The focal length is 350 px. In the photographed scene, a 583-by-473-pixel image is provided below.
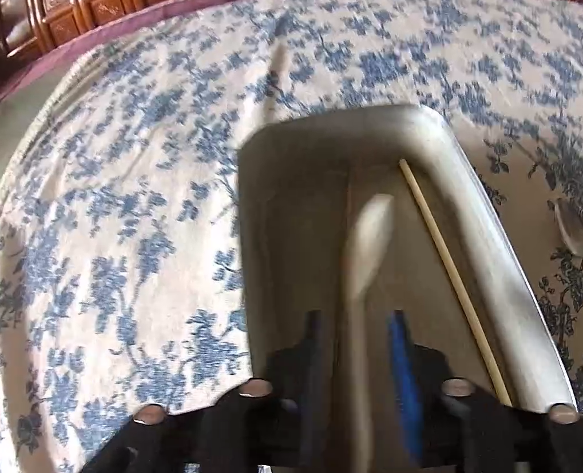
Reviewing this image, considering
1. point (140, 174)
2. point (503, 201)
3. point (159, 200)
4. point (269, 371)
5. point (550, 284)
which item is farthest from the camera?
point (140, 174)

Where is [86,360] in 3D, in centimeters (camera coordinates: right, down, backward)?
(-14.5, 8.3, -20.2)

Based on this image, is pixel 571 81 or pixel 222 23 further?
pixel 222 23

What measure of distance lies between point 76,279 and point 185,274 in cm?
10.4

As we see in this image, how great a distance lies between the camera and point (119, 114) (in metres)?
0.35

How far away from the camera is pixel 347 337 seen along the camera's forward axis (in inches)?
7.17

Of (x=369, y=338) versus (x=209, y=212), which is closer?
(x=369, y=338)

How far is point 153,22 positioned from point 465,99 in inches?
37.24

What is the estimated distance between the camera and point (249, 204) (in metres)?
0.19

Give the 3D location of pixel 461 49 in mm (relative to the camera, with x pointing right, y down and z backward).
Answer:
(182, -213, -320)

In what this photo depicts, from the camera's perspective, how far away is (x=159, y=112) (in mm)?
330

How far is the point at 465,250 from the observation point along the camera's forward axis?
0.640ft

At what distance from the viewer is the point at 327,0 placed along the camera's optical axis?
43.7 centimetres

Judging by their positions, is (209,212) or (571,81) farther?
(571,81)

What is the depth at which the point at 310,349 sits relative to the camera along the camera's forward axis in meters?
0.10

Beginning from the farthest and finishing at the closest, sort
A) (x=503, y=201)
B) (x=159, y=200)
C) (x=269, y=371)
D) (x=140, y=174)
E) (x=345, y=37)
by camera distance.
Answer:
(x=345, y=37) → (x=140, y=174) → (x=159, y=200) → (x=503, y=201) → (x=269, y=371)

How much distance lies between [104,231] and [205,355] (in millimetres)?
141

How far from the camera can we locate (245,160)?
0.19 m

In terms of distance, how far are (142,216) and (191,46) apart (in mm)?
283

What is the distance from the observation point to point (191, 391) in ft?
0.60

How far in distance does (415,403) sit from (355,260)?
13.3cm

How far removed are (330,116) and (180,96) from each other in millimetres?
214

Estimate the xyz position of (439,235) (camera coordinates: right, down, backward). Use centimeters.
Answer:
(8.9, -0.1, -19.9)
